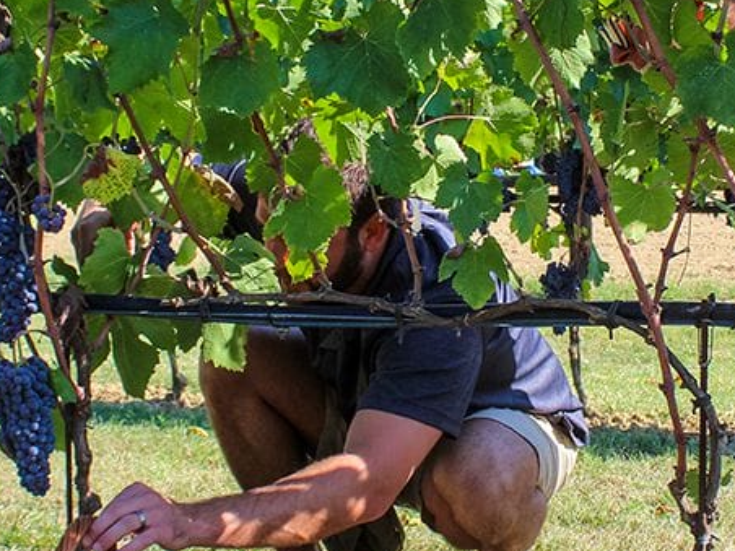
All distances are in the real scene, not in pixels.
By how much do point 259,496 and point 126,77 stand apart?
830mm

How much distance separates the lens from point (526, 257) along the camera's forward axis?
498 inches

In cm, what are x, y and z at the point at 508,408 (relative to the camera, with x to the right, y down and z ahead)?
(31, 30, 361)

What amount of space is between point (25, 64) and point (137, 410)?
170 inches

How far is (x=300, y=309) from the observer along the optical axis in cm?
301

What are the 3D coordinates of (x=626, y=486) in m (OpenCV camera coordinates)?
(0.83, 0.68, 5.20)

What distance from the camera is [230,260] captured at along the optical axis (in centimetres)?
292

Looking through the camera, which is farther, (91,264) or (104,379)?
(104,379)

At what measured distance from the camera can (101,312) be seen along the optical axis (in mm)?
2941

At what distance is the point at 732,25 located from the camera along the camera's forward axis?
104 inches

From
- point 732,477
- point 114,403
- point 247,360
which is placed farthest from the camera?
point 114,403

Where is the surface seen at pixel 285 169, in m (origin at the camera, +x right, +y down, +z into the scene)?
(-0.14, -0.18, 2.83)

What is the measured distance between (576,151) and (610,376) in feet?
7.37

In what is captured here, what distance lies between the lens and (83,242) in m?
3.97

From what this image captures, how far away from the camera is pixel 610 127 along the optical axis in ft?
8.46

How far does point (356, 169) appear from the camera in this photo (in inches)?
130

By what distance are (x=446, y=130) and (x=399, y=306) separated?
2.84ft

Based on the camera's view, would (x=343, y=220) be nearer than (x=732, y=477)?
Yes

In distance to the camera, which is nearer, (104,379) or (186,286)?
(186,286)

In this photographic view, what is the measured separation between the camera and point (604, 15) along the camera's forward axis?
8.31ft

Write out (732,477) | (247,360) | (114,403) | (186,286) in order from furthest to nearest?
1. (114,403)
2. (732,477)
3. (247,360)
4. (186,286)

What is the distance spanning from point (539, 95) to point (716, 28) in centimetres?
118

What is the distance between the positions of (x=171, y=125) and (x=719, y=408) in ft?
14.4
